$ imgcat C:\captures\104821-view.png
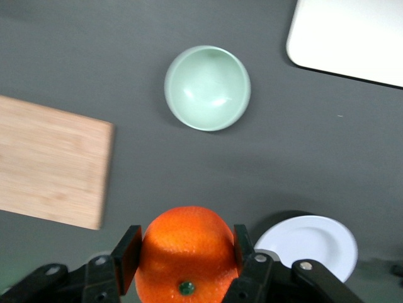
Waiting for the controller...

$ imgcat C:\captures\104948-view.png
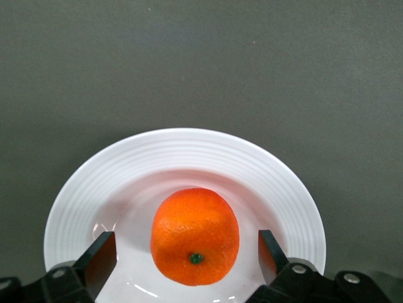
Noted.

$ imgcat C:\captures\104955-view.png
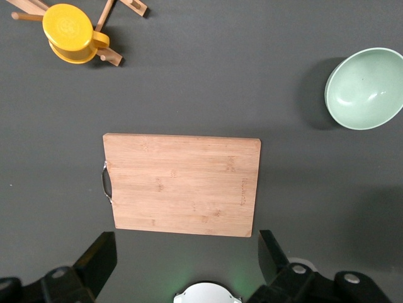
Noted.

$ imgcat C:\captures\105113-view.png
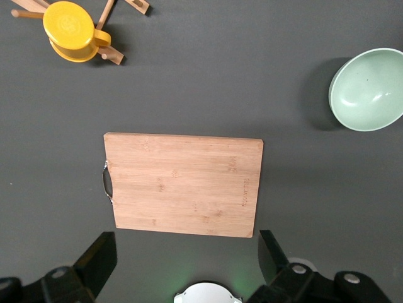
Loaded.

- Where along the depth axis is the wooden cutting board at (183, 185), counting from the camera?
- 53.7 cm.
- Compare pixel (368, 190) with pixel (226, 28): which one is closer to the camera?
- Pixel (226, 28).
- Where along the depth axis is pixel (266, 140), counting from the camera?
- 49.9 cm.
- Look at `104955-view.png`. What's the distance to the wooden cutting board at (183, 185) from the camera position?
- 54.0 cm.
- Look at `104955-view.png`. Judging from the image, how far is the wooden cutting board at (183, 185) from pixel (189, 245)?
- 17.3 cm.
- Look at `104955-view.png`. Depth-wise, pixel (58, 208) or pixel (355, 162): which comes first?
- Pixel (355, 162).
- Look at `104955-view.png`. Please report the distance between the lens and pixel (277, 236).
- 58.1 cm.
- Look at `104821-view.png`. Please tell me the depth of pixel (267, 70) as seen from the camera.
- 44.2 cm.
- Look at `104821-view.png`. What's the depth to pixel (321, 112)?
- 46.4 cm.
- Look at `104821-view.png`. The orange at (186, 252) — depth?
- 13.9 cm.
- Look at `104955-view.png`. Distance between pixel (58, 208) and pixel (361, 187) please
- 70.8 cm.
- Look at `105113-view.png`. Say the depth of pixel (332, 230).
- 56.1 cm.
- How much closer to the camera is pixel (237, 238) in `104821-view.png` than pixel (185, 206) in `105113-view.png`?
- 41.8 cm.
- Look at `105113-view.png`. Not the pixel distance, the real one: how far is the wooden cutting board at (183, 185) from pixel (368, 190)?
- 39.9 cm.
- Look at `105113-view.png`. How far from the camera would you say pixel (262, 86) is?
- 46.3 cm.
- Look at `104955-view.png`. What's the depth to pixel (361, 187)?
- 52.4 cm.
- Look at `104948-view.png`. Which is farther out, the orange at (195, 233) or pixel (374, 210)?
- Pixel (374, 210).
